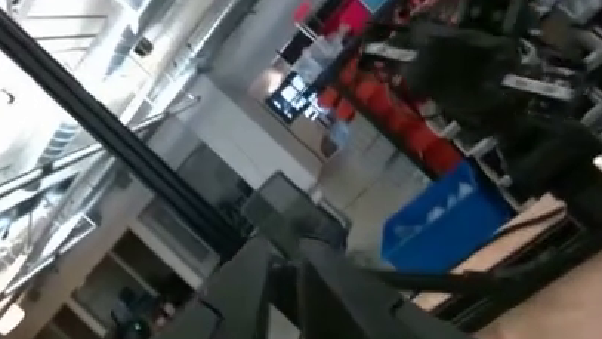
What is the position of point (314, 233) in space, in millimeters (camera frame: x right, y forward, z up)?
(85, 3546, -466)

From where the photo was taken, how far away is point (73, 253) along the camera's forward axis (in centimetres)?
469.0

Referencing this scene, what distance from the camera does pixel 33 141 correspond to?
401.7cm

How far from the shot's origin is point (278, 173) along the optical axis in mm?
3632

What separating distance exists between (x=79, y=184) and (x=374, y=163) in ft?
10.85

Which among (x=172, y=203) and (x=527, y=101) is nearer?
(x=527, y=101)

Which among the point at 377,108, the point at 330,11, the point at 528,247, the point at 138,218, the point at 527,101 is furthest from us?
the point at 138,218

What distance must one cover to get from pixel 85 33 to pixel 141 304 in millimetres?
2712

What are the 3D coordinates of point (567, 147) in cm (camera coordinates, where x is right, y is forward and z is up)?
(28.5, 56.1, 2.4)

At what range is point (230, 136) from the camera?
509.8 centimetres

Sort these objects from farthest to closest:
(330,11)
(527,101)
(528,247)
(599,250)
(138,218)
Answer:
(138,218)
(330,11)
(528,247)
(599,250)
(527,101)

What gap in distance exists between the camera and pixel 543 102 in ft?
1.39

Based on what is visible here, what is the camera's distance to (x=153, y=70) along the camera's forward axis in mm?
4585

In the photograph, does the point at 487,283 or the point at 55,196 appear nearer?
the point at 487,283

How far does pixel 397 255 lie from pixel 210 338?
234.2 cm

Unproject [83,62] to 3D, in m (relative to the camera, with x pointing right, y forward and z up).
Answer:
(-1.898, 3.966, 0.933)

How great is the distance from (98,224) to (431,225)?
3655 mm

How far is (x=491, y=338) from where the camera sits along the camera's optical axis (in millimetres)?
609

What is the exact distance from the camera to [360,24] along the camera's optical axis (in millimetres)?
2236

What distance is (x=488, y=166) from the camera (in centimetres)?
224.0

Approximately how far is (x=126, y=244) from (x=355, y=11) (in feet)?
11.78

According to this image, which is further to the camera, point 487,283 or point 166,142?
point 166,142

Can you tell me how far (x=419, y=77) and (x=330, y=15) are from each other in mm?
4093
